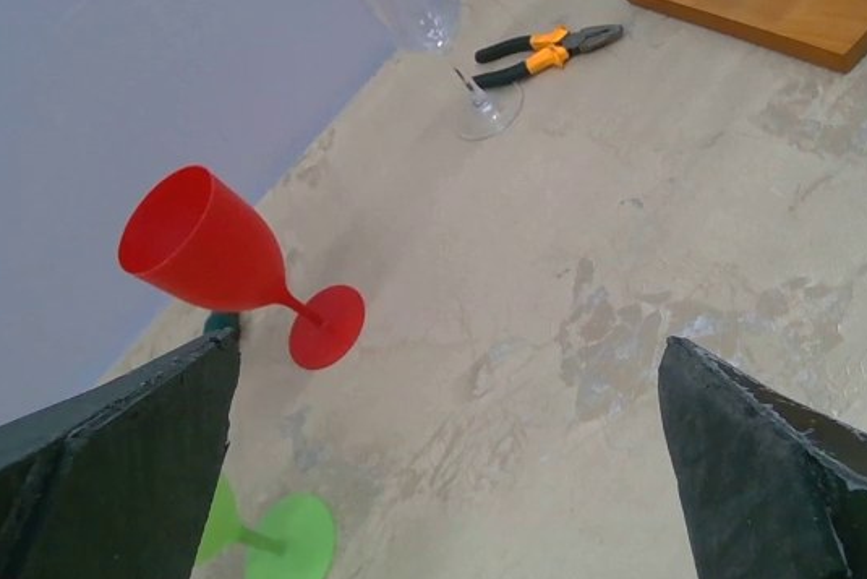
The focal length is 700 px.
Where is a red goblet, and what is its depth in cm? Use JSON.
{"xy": [200, 247], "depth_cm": 42.5}
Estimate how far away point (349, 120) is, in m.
0.713
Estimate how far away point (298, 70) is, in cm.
69.5
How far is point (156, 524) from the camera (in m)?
0.110
